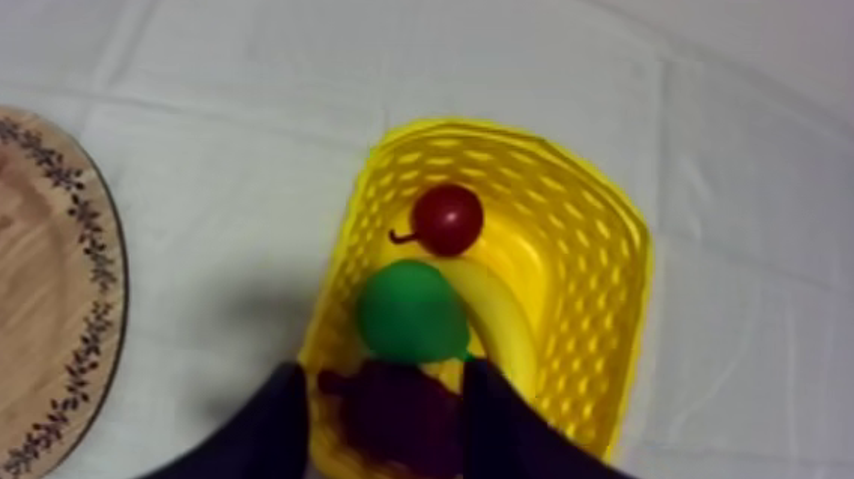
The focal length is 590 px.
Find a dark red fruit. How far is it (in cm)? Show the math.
Pixel: (448, 216)
Opposite edges: (424, 246), (470, 190)
Size in pixels = sqrt((470 - 424)^2 + (246 - 190)^2) = 72 px
True size ≈ 4.6 cm
Depth = focal length * true size / size in pixels = 590 * 4.6 / 72 = 37.7 cm
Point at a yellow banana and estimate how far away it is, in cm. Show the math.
Pixel: (498, 317)
Opposite edges: (457, 258), (534, 376)
Size in pixels = sqrt((534 - 457)^2 + (376 - 258)^2) = 141 px
True size ≈ 9.2 cm
Depth = focal length * true size / size in pixels = 590 * 9.2 / 141 = 38.5 cm
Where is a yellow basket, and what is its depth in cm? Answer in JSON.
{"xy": [564, 242], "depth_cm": 39.1}
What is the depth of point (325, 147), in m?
0.410
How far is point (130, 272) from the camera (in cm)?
36.9
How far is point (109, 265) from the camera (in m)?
0.356
